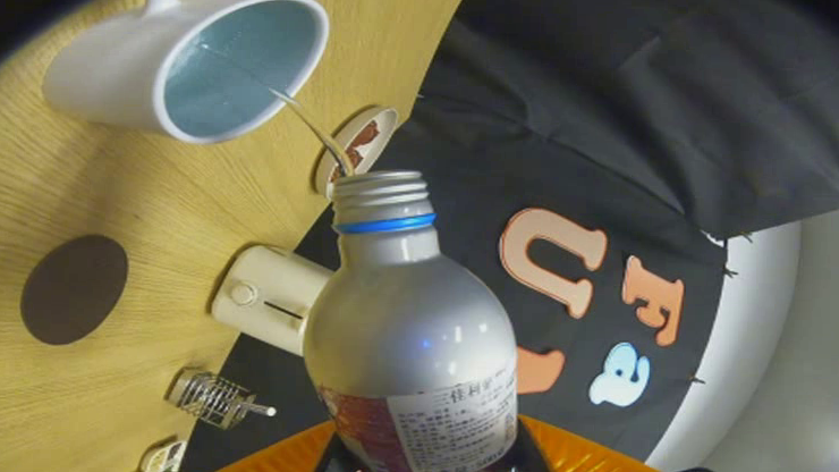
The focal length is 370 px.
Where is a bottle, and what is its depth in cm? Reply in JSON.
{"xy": [406, 335], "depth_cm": 9.4}
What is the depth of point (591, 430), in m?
0.857
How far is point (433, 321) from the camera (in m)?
0.096
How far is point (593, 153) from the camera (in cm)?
87.0
